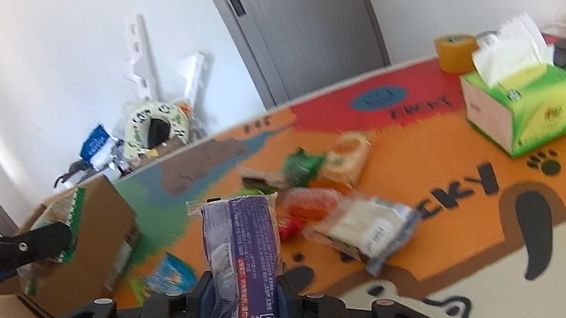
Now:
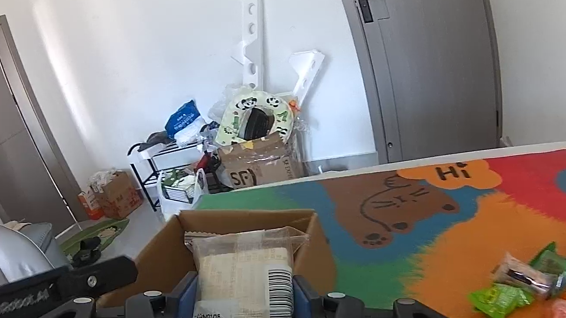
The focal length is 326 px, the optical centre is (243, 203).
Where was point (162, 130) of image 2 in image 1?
[79, 158]
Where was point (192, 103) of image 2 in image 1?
[100, 127]
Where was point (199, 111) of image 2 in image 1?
[107, 133]
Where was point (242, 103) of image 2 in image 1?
[137, 116]
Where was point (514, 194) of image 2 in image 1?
[302, 125]
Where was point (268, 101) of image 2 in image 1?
[160, 109]
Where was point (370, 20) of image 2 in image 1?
[243, 12]
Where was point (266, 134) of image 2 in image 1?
[167, 140]
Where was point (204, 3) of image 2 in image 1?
[93, 33]
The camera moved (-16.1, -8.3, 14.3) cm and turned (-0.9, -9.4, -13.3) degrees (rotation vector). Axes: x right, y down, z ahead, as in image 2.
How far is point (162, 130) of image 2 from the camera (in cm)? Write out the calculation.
Match in image 1: (79, 158)
Lens distortion: too large to triangulate
Depth ≈ 221.2 cm
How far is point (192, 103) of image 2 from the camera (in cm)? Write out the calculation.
Match in image 1: (100, 127)
Lens distortion: too large to triangulate
Depth ≈ 199.2 cm
